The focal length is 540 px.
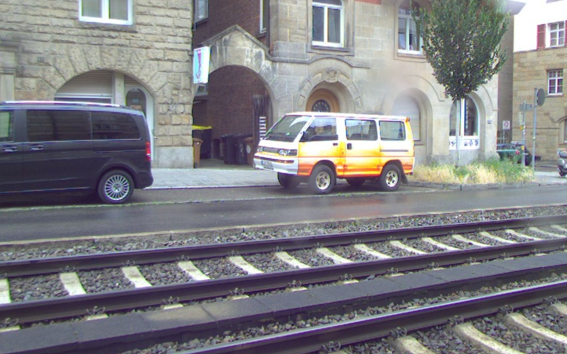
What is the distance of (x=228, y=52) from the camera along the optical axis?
16730 millimetres

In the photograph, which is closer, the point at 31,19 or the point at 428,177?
the point at 31,19

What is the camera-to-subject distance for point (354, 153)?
45.1 feet

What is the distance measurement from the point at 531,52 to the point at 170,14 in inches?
1261

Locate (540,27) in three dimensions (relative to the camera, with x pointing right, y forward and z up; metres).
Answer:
(18.50, 38.40, 10.32)

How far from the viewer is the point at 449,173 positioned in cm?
1585

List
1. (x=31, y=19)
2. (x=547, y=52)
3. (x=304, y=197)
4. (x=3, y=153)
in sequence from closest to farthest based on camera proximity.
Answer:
(x=3, y=153)
(x=304, y=197)
(x=31, y=19)
(x=547, y=52)

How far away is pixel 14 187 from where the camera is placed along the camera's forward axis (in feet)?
32.3

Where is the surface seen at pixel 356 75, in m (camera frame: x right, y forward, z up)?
(2.62, 19.36, 3.51)

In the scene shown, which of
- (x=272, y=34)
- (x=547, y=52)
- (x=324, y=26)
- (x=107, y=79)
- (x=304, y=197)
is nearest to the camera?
(x=304, y=197)

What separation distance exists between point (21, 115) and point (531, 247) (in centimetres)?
876

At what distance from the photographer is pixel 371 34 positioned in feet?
64.1

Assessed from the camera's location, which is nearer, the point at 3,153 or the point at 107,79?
the point at 3,153

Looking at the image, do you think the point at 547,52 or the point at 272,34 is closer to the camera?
the point at 272,34

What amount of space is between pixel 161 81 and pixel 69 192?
5302 mm

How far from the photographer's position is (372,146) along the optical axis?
14.0m

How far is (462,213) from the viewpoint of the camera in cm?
998

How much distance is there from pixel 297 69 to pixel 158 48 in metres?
4.77

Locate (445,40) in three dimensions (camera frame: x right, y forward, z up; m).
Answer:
(4.85, 15.98, 3.94)

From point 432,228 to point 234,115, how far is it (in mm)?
12902

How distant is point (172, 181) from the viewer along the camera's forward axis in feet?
44.1

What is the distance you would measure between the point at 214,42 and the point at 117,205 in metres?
7.47

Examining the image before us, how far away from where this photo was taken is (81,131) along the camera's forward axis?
10.4 meters
